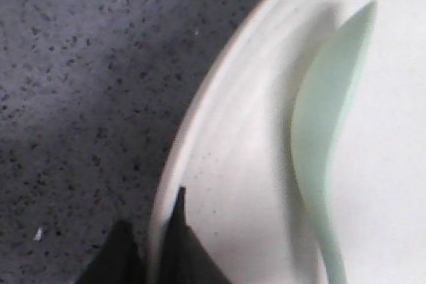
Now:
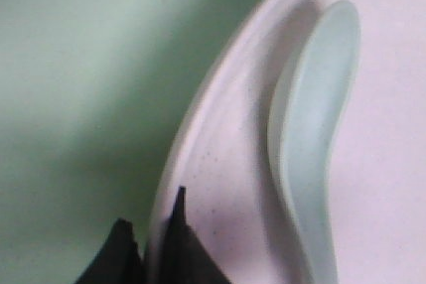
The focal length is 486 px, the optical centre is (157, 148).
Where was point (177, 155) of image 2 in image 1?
moved
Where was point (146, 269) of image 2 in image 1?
on the gripper
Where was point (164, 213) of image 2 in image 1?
moved
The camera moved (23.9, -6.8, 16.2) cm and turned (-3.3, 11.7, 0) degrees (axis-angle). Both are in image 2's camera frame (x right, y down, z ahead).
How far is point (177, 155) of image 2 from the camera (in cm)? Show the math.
Match in image 1: it moved, so can't triangulate
Depth by eye ~ 11.9 cm
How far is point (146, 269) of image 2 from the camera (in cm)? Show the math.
Match in image 1: it moves with the camera, so can't triangulate
Depth by eye ~ 11.5 cm
